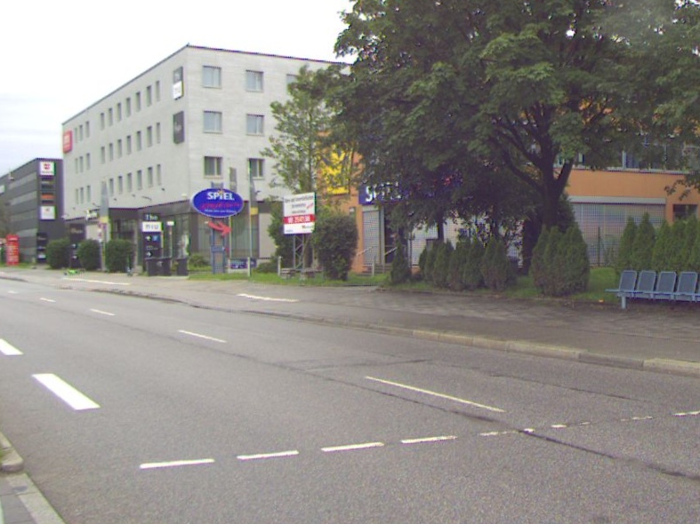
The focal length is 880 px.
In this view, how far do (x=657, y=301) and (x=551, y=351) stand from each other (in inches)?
225

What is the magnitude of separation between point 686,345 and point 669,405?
4019 mm

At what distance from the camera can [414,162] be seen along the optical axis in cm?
2609

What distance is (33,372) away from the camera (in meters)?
11.4

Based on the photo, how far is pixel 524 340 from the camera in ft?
45.9

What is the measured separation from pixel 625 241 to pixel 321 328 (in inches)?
271

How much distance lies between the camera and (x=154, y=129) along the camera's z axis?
70.2m

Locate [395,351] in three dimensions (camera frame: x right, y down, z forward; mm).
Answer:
(707, 1289, 13157)

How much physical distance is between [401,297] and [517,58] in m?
7.16

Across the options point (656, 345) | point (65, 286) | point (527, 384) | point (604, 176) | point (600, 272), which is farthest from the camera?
point (604, 176)

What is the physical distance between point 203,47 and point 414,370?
185 feet

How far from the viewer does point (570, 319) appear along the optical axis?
16084 mm

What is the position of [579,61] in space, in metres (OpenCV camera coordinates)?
(5.75, -4.81, 21.27)

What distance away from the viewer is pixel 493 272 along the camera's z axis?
75.6 ft

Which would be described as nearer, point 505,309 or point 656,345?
point 656,345

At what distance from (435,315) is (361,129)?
11059mm

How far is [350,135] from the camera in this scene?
2912 centimetres

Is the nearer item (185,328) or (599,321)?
(599,321)

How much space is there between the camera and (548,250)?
20.9 meters

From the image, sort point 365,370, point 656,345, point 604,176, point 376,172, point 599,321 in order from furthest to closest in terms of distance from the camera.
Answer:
point 604,176, point 376,172, point 599,321, point 656,345, point 365,370

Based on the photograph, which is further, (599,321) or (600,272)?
(600,272)

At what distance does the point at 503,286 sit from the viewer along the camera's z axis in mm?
22468

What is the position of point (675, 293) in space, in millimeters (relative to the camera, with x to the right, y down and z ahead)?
(6767, 641, 17526)
